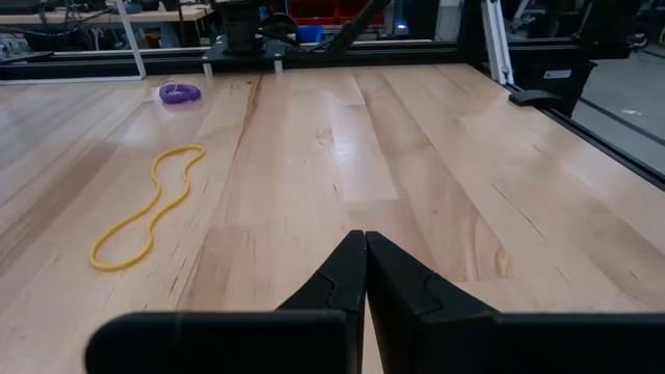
**Question:** please estimate depth for the point at <439, 17>
I need it in cm. Just the number.
**Answer:** 342.4

**Question:** Which has the lower depth value, the point at <122, 186> or the point at <530, 304>?
**Answer:** point at <530, 304>

**Question:** Compare the depth of the point at <532, 124> and the point at <153, 19>; which is closer to the camera?
**Answer:** point at <532, 124>

**Question:** Tell me: the point at <122, 83> or the point at <548, 279>, which is nearer the camera?
**Answer:** point at <548, 279>

